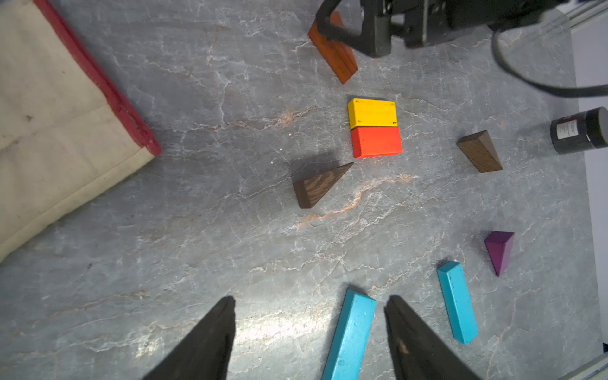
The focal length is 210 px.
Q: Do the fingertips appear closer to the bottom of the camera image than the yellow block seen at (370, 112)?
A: Yes.
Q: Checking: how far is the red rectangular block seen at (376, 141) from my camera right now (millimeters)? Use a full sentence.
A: The red rectangular block seen at (376, 141) has a depth from the camera of 242 millimeters.
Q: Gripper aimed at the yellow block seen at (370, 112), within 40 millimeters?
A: No.
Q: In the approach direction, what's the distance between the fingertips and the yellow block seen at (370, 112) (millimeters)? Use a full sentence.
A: Counting only the direction the gripper points, the yellow block seen at (370, 112) is ahead of the jaw tips by 190 millimeters.
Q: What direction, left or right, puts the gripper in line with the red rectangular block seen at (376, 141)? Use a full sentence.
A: In this image, the red rectangular block seen at (376, 141) sits on the gripper's right.
